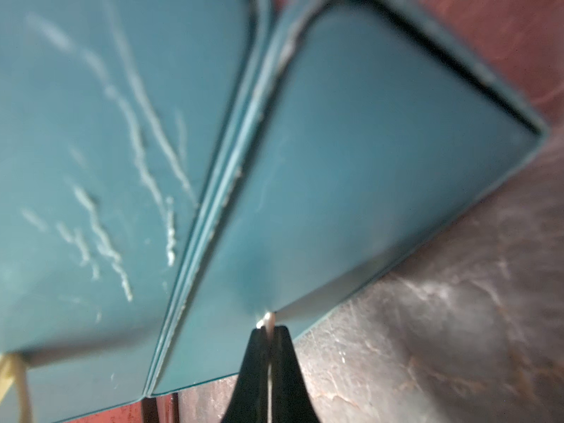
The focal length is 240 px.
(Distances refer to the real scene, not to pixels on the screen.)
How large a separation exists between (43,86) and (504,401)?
11.5 cm

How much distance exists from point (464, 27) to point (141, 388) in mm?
191

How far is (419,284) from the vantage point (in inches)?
3.44

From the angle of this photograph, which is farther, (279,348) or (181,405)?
(181,405)

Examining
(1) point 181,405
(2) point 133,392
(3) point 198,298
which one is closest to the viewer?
(3) point 198,298

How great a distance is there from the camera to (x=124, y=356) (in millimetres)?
79

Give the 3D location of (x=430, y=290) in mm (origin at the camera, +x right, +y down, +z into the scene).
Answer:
(50, 25, 85)

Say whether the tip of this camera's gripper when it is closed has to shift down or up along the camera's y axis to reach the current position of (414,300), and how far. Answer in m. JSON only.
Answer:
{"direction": "up", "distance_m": 0.019}

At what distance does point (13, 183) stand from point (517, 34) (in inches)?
4.64

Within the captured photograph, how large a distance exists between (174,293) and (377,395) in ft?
0.296

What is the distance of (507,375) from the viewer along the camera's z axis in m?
0.067

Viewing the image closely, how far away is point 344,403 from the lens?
113 millimetres

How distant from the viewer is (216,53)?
0.031 meters

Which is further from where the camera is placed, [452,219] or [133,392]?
[133,392]

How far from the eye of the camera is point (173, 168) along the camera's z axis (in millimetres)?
38

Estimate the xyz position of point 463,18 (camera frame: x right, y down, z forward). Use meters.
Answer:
(0.059, -0.059, 0.080)

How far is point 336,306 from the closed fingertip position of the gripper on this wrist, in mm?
38

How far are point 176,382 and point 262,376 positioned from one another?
9.0 cm

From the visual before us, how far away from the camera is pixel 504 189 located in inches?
2.75

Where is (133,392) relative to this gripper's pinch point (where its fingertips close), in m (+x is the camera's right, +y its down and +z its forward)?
(-0.068, 0.035, 0.018)

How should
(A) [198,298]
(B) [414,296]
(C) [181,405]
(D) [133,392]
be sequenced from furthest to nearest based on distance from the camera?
1. (C) [181,405]
2. (D) [133,392]
3. (B) [414,296]
4. (A) [198,298]

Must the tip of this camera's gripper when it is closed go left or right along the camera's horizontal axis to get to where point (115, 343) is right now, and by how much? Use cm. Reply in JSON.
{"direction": "left", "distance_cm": 4.6}

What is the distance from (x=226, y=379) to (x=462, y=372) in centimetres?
22.5

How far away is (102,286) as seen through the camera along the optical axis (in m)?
0.050

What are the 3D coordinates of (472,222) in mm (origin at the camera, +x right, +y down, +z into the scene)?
(57, 3, 76)

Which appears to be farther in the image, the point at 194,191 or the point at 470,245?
the point at 470,245

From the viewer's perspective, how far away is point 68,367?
0.235ft
